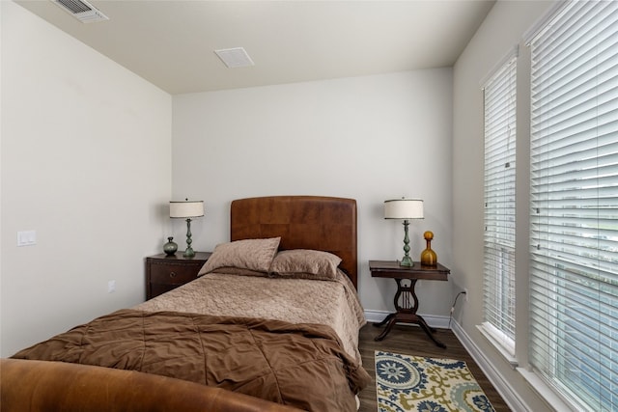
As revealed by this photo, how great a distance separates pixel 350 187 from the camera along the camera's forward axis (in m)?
2.99

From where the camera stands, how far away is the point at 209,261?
268 cm

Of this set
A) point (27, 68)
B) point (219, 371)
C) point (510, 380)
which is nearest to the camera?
point (219, 371)

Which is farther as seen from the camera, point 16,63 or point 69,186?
point 69,186

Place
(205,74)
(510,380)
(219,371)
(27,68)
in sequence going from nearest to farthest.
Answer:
(219,371) < (510,380) < (27,68) < (205,74)

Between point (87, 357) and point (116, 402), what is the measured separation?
35 centimetres

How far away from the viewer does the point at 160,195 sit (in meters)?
3.32

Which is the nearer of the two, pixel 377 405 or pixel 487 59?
pixel 377 405

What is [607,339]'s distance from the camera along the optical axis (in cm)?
104

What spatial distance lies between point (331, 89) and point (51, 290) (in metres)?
3.26

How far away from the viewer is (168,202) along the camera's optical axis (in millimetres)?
3445

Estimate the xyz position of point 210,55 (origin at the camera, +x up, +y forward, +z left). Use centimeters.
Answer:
(147, 258, 97)

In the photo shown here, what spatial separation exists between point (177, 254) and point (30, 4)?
2483 mm

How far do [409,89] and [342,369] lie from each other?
278 cm

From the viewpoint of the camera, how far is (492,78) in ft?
6.34

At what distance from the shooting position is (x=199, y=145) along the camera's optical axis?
3.42m

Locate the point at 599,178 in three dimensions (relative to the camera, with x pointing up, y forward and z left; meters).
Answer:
(0.11, 1.06, -1.17)

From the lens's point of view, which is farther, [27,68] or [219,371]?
[27,68]

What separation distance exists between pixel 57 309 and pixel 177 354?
188 centimetres

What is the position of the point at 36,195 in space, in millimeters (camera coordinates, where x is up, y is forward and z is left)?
(83, 2068, 2137)

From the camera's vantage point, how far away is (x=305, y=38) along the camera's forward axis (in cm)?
230

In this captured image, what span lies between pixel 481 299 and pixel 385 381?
1006mm

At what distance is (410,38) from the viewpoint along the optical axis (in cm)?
230
